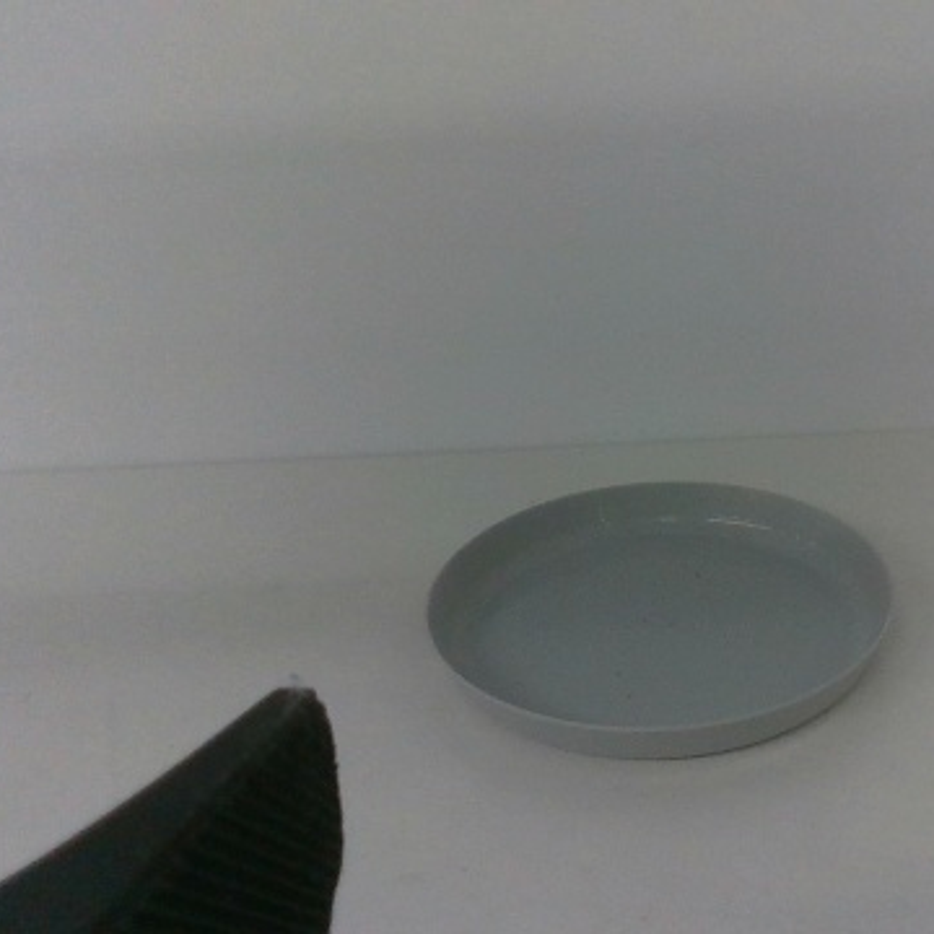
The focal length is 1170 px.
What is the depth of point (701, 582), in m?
0.51
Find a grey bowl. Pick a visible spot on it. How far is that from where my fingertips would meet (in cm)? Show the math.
Where the fingertips would meet: pixel (696, 777), depth ≈ 11.9 cm
Grey bowl: pixel (662, 610), depth ≈ 49.3 cm
Ahead = object depth - fingertip depth = 49.3 - 11.9 = 37.4 cm
Right of the fingertips ≈ 0.7 cm
Down from the fingertips ≈ 3.0 cm
Straight-line distance = sqrt(ahead^2 + right^2 + down^2) = sqrt(37.4^2 + 0.7^2 + 3.0^2) = 37.5 cm
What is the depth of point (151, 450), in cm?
66.8
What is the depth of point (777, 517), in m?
0.54
